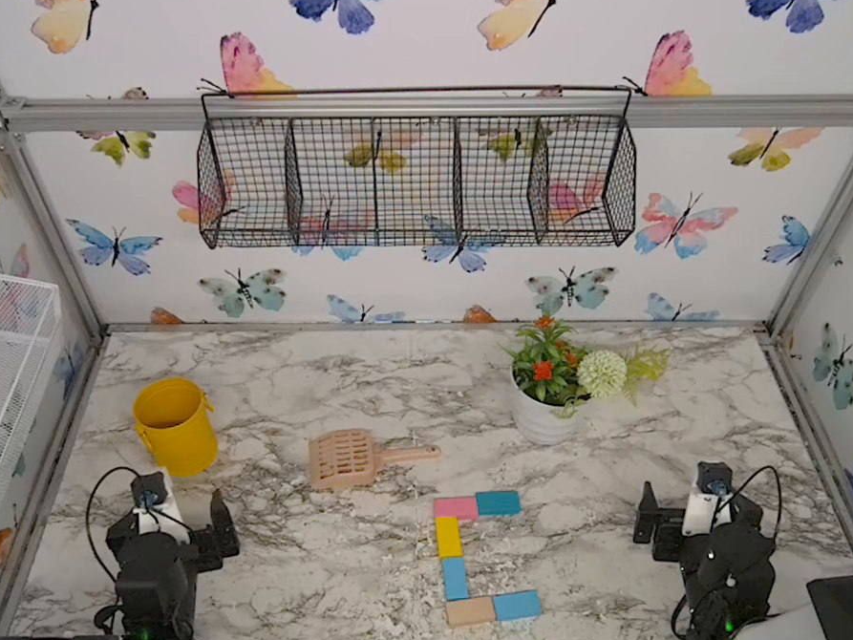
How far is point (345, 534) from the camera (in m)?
0.984
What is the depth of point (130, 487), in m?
0.767
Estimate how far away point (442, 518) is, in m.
0.996
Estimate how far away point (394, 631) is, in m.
0.900
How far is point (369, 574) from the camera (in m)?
0.952
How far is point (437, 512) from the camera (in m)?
1.006
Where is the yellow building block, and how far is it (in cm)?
(448, 540), 97.2 cm
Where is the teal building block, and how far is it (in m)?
(489, 502), 1.010 m
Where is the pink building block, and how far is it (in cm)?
(461, 508), 100.6 cm
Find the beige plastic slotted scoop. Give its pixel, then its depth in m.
(340, 459), 1.050 m
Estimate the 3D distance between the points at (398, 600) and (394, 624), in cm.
3.2
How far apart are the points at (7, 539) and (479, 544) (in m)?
0.671
